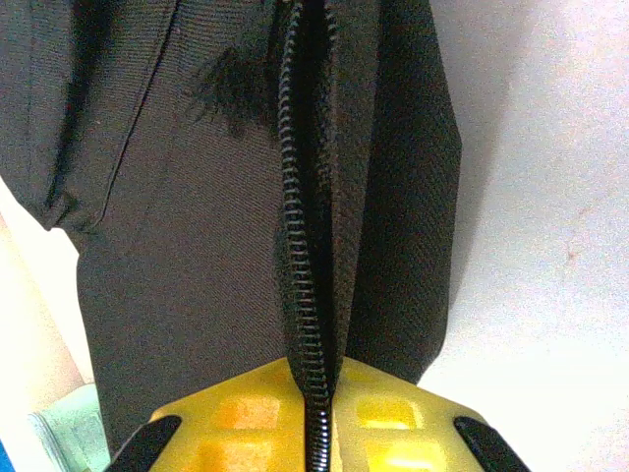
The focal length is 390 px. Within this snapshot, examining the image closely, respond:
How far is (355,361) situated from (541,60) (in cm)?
8.2

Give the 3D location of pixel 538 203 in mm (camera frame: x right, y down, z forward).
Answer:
(59, -9, 100)

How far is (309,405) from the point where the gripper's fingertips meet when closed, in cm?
1.3

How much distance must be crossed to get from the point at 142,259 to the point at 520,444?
19.9cm

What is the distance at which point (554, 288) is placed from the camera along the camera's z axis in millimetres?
103

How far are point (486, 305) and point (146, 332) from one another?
0.196m

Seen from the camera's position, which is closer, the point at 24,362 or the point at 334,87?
the point at 334,87

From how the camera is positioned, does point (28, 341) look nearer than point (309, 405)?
No

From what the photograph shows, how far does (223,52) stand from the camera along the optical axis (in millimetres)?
137

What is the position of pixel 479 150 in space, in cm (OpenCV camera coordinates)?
(4.6, -2.3, 10.5)

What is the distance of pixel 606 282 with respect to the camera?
0.095 m

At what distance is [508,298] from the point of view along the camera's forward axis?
11.3 centimetres

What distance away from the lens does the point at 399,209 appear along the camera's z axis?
0.364 ft

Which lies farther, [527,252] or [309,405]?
[527,252]

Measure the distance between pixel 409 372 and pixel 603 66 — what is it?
9.8cm

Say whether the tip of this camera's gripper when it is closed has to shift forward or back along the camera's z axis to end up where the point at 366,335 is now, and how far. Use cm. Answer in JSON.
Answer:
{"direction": "forward", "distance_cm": 2.8}

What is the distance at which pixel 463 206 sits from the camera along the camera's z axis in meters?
0.113

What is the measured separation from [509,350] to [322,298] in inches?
2.88

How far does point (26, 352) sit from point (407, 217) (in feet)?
2.546

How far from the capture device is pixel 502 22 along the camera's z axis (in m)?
0.092

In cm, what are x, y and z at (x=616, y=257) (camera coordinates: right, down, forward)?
(7.3, 0.5, 9.2)

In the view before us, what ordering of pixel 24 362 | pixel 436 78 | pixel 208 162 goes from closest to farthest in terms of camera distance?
pixel 436 78, pixel 208 162, pixel 24 362

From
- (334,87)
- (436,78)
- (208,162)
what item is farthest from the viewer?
(208,162)

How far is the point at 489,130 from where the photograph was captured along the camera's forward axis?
102mm

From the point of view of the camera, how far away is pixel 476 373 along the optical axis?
0.422ft

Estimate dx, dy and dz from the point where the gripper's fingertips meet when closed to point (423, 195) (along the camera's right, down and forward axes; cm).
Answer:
(3.0, -4.5, 1.5)

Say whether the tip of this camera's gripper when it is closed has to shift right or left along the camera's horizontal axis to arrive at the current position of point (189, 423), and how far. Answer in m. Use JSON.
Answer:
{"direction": "left", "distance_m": 0.021}
